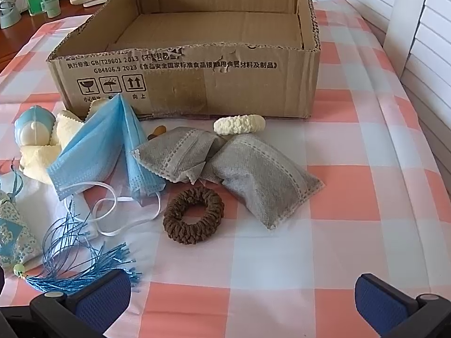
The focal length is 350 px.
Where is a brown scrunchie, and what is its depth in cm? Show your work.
Pixel: (184, 232)
Endpoints: (171, 238), (216, 193)
Size in pixels = sqrt((216 - 171)^2 + (238 - 193)^2) = 64 px
Physical size ≈ 4.7 cm
Distance from the camera = focal length * physical size / size in pixels = 350 * 4.7 / 64 = 25.7 cm
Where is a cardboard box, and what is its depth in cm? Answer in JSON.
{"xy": [176, 71], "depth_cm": 28.9}
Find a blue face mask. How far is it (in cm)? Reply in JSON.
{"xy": [110, 133], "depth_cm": 26.3}
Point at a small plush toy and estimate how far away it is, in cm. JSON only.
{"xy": [35, 124], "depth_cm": 28.1}
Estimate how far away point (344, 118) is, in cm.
33.1
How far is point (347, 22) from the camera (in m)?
0.477
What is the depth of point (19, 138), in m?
0.280
